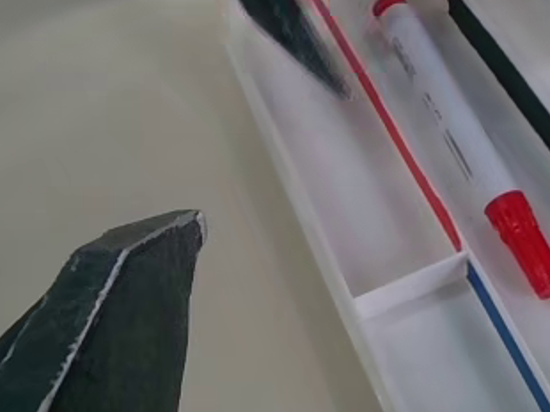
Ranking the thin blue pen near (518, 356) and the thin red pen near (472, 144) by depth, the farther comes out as the thin red pen.
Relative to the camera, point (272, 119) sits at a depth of 24.1 cm.
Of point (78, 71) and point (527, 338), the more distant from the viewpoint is point (78, 71).
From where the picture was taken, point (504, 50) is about 23.0 cm away.
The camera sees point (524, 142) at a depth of 22.1 cm.
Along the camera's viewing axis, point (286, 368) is 20.2 cm out.
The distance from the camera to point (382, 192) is 22.5 cm.
